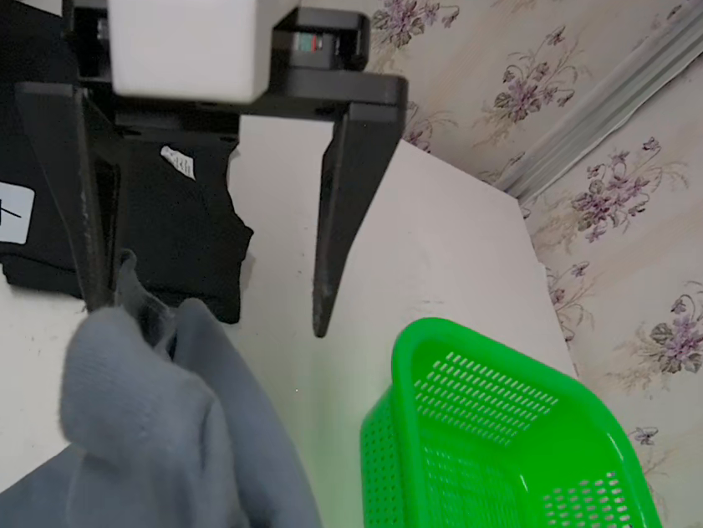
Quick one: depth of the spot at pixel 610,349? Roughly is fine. 76 centimeters
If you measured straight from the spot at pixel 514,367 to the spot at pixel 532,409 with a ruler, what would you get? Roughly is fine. 6 centimeters
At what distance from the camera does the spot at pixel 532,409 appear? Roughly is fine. 52 centimeters
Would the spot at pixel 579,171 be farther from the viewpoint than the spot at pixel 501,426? Yep
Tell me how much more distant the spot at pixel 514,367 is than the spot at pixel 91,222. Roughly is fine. 31 centimeters
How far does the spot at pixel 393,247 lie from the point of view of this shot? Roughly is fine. 65 centimeters
